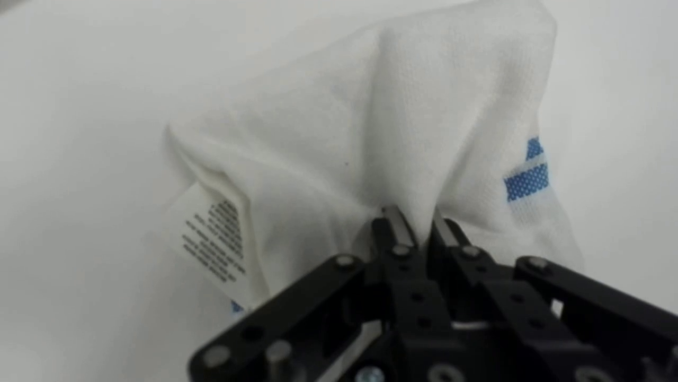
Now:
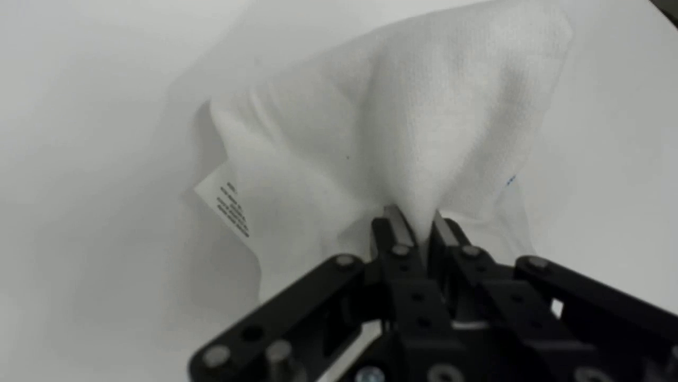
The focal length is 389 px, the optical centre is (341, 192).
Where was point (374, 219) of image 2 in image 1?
moved
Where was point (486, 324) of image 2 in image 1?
on the gripper
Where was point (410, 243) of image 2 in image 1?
on the gripper
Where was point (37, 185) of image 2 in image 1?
hidden
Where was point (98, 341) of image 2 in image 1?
out of view
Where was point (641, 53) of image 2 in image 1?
out of view
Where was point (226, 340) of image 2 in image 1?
on the gripper
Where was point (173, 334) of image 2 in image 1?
out of view
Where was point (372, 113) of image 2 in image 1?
moved
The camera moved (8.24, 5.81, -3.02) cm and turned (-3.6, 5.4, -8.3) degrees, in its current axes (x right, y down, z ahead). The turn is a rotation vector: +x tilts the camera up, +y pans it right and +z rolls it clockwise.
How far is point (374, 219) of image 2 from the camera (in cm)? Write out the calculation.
In image 1: it moved, so can't triangulate
Depth ≈ 16.1 cm
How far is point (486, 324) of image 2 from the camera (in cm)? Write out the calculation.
In image 1: it moves with the camera, so can't triangulate
Depth ≈ 10.2 cm
